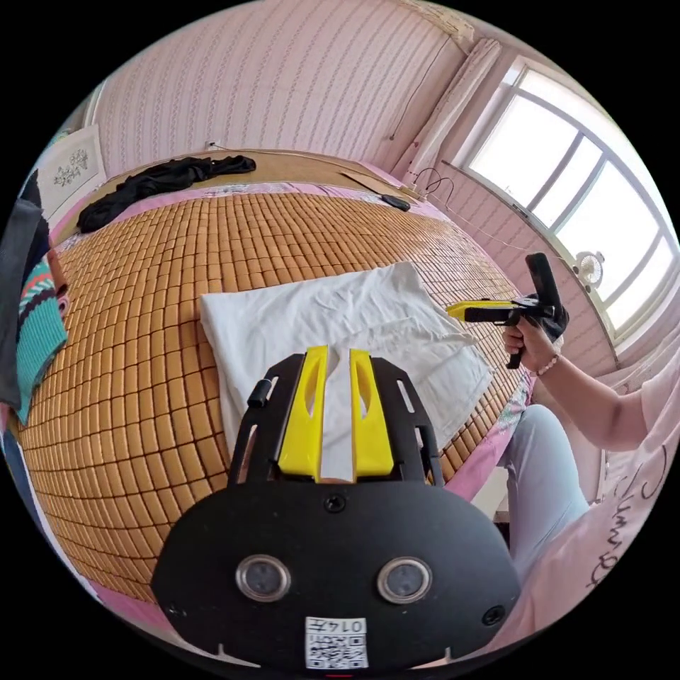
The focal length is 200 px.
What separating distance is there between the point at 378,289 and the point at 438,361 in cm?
18.1

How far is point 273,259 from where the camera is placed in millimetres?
343

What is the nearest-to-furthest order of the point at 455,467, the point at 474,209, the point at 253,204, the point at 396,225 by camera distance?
the point at 455,467 < the point at 253,204 < the point at 396,225 < the point at 474,209

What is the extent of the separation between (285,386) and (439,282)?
1.803 ft

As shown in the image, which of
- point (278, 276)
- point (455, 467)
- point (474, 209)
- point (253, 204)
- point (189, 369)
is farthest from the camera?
point (474, 209)

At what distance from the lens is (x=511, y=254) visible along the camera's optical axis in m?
1.141

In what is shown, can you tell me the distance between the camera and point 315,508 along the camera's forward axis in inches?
1.74

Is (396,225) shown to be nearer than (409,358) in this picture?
No

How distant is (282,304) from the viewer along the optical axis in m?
0.294

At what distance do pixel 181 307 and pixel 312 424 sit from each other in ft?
0.951

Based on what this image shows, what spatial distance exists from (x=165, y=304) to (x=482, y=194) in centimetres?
207.7

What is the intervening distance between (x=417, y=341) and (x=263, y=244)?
1.170 feet

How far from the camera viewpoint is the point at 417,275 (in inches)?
17.24

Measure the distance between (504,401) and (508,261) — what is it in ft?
4.950

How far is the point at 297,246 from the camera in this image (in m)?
0.388

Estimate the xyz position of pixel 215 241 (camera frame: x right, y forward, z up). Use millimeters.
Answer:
(-260, 326, 218)

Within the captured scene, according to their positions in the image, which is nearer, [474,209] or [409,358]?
[409,358]

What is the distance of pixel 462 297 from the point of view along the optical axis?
0.509 m

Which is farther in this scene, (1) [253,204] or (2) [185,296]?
(1) [253,204]

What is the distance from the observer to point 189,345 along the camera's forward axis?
0.215 meters

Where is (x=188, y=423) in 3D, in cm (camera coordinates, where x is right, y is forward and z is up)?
(-17.0, 17.2, -8.4)

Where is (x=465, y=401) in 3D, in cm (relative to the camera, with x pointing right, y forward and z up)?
(22.2, 31.3, -9.8)

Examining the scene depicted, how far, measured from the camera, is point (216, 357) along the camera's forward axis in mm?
220
